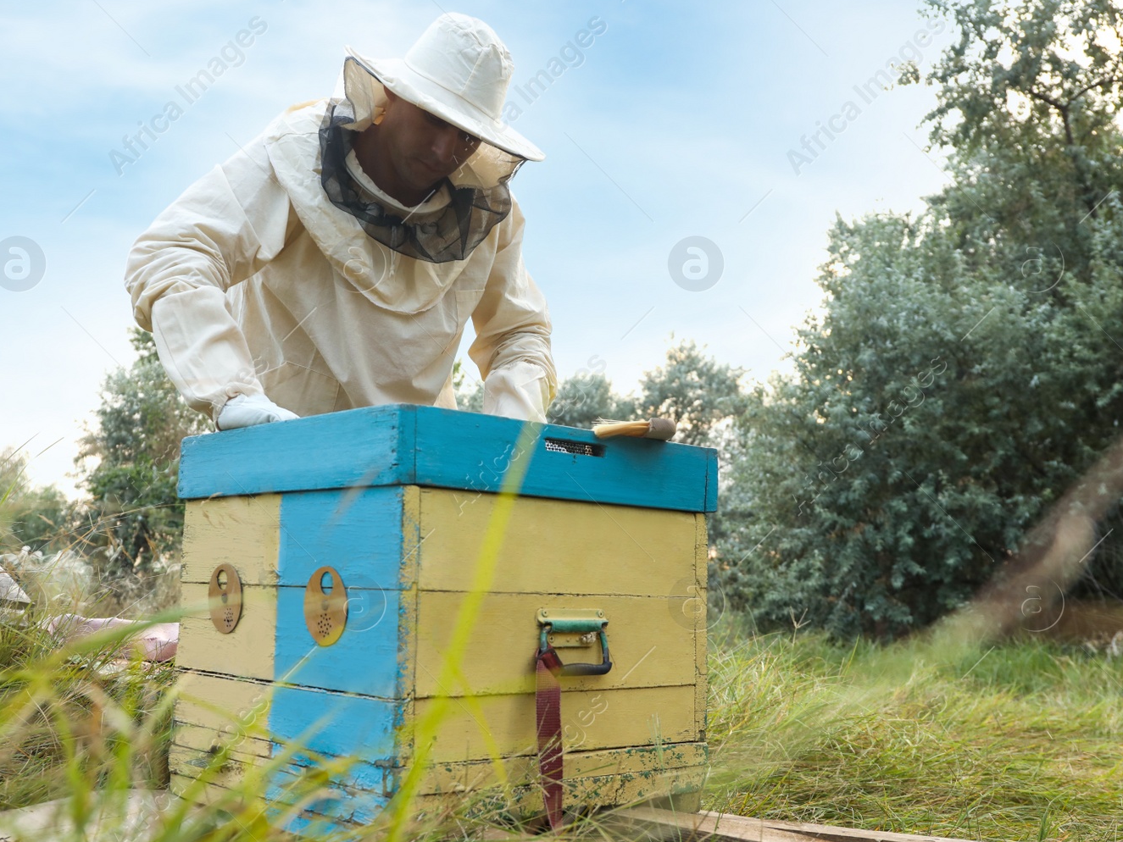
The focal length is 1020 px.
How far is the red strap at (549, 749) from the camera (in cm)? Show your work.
Edge pixels: (551, 646), (551, 829)
Actual span ≈ 27.8 cm
Span in the image = 829 − 646 = 183 px
Depth = focal length × actual span / span in the image = 1020 × 27.8 / 183 = 155.0 cm
